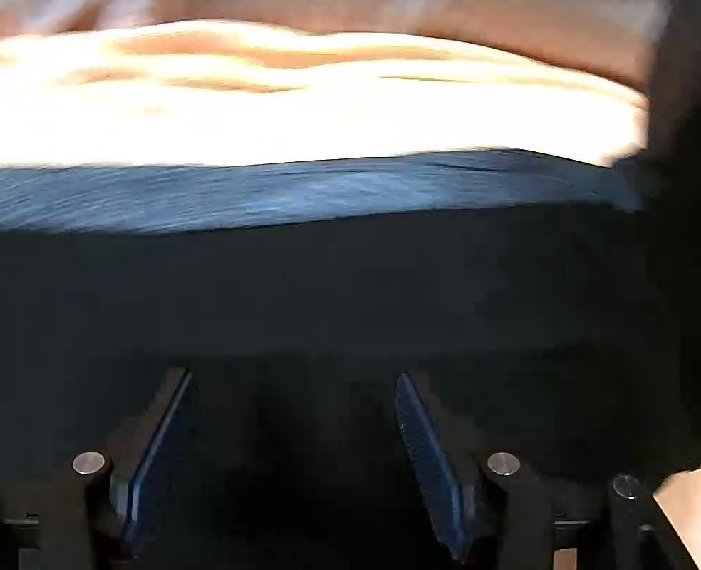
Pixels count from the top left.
Question: What is the distance between the camera and pixel (134, 324)? No need to be exact. Use a full sentence.
Answer: In this image, the depth of pixel (134, 324) is roughly 17 cm.

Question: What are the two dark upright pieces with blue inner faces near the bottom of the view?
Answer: They are the two fingers of my gripper.

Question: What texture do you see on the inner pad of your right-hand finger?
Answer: The pad has a fine, ridged texture.

Question: What's the depth of pixel (628, 52) in this frame? No need to be exact. Use a full sentence.
Answer: Relative to the camera, pixel (628, 52) sits at a depth of 26 cm.

Question: Estimate the camera's range to pixel (362, 232). No need to be exact. Tell me briefly.
Answer: Pixel (362, 232) has a depth from the camera of 19 cm.

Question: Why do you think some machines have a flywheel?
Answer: A flywheel stores rotational energy and helps keep a machine's speed steady.

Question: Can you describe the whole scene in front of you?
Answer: My open gripper is at the bottom, in front of a large dark area. Beyond that is a blue-grey band that looks like fabric, then a very bright, creased cream and peach area. The top edge is blurry, and a dark shape runs down the right side.

Question: Say which is more distant from the camera: the spot at (221, 113) or the spot at (150, 291). Use a full sentence.
Answer: Of the spot at (221, 113) and the spot at (150, 291), the camera is farther from the spot at (221, 113).

